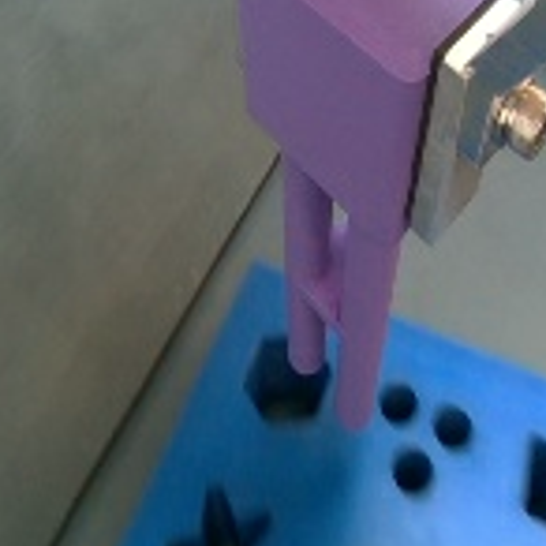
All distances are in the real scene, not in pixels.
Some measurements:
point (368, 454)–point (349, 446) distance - 9 millimeters.
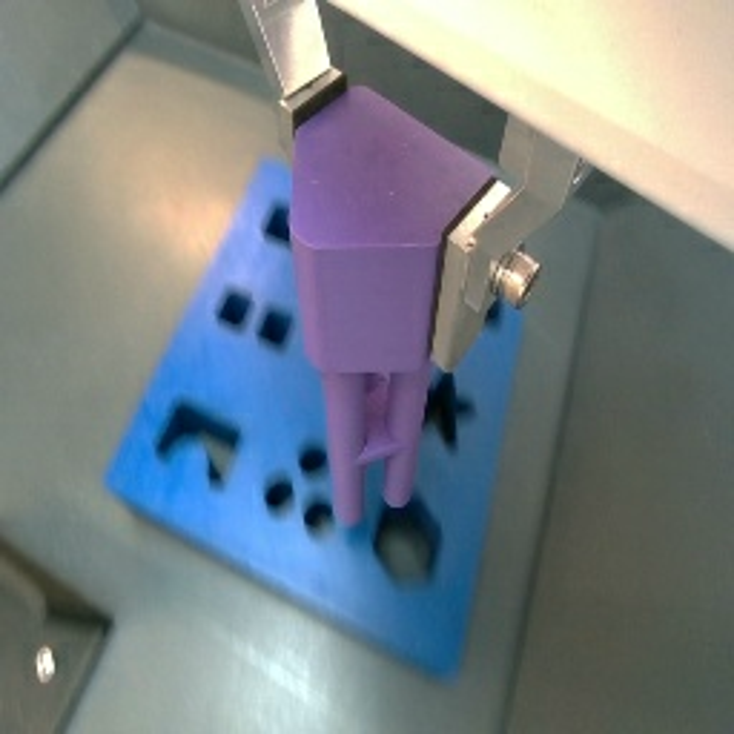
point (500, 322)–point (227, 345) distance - 194 millimeters.
